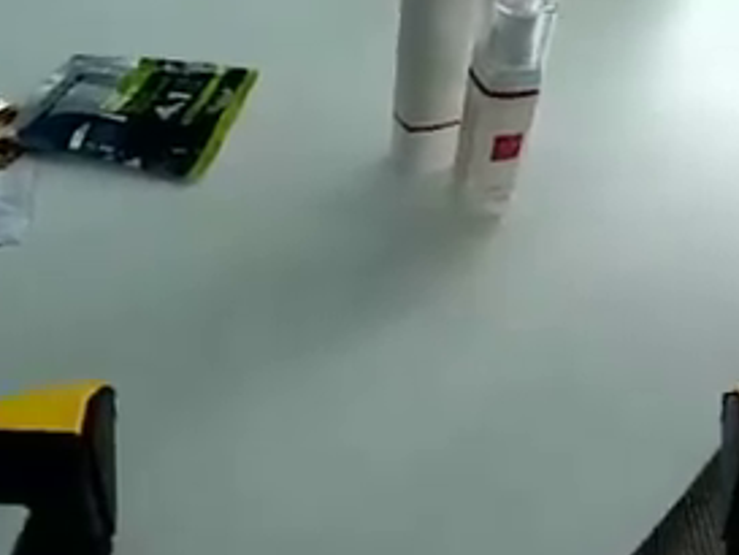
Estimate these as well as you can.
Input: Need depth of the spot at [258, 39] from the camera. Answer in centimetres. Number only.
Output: 40.8
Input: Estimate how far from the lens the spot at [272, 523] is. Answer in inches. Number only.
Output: 7.7
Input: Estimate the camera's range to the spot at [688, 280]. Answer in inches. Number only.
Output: 10.6
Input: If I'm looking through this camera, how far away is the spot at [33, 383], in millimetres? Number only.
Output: 220
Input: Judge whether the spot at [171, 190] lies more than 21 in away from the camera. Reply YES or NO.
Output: NO
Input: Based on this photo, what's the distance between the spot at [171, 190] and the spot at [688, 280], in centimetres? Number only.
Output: 28.2
